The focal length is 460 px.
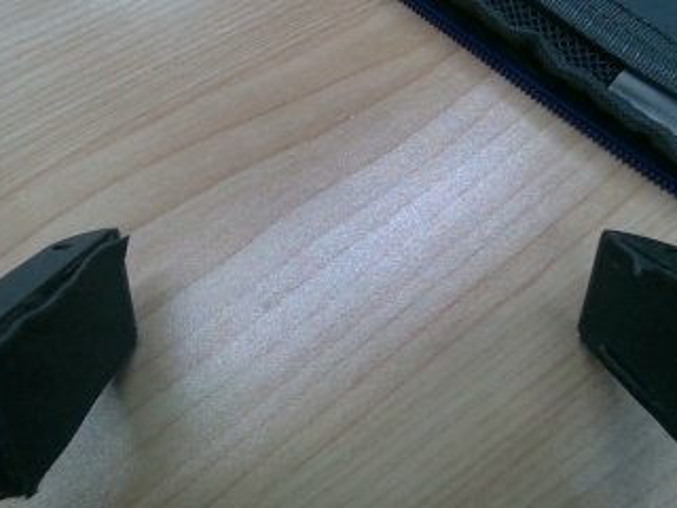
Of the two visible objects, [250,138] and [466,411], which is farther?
[250,138]

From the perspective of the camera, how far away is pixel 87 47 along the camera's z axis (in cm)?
12.6

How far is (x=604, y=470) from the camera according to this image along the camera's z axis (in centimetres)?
8.9

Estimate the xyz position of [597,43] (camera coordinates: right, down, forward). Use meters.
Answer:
(0.064, -0.052, 0.114)

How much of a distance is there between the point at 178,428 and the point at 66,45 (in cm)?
10.9

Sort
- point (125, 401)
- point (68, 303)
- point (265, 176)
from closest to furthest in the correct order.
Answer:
1. point (68, 303)
2. point (125, 401)
3. point (265, 176)

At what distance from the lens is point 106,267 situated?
76 mm

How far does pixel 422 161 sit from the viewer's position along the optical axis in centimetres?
11.5

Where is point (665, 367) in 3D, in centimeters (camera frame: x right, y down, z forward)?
(5.0, 1.7, 7.1)

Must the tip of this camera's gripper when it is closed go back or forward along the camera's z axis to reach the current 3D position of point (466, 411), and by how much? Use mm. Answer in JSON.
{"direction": "back", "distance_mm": 19}

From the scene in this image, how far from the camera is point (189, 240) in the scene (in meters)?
0.105

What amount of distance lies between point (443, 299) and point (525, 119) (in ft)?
0.181

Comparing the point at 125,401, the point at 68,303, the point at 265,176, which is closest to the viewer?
the point at 68,303

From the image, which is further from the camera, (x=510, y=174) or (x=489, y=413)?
(x=510, y=174)

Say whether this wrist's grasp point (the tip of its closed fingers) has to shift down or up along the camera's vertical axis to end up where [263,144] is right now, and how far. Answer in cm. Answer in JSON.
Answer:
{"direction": "up", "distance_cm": 2.9}

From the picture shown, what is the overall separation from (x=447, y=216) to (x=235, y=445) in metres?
0.068

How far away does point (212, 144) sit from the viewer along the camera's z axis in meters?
0.115

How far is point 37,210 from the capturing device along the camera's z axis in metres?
0.107

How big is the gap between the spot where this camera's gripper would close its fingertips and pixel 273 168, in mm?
33

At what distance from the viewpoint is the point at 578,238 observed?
10.8 centimetres

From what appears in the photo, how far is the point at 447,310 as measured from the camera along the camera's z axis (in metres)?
0.100

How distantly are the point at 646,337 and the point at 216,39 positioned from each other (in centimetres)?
12.4

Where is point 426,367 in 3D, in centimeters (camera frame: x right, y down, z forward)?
(1.8, 2.3, 9.6)

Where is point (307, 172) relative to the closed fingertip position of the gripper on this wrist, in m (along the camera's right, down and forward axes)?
(-0.015, -0.022, 0.001)

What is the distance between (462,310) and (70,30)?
131 millimetres

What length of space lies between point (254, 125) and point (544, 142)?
0.074 metres
